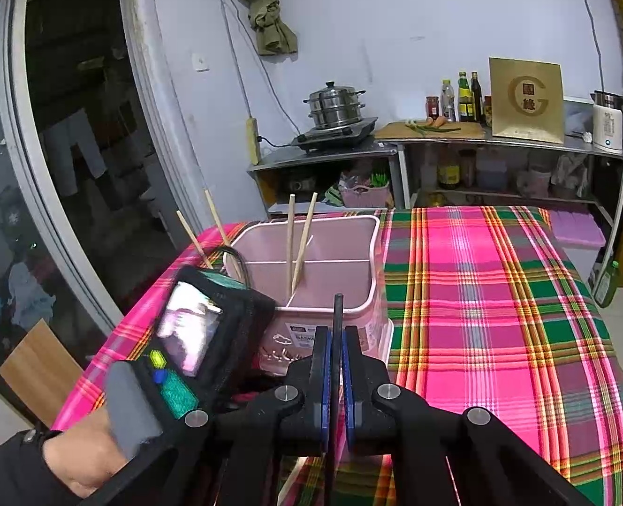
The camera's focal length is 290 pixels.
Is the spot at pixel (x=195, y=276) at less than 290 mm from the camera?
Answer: Yes.
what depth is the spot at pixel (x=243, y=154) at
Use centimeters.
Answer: 134.2
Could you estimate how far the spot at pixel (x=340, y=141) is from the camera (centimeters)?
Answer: 115.9
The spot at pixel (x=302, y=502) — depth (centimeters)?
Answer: 17.5
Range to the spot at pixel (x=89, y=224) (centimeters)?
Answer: 214.4
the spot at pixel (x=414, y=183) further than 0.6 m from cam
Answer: Yes.
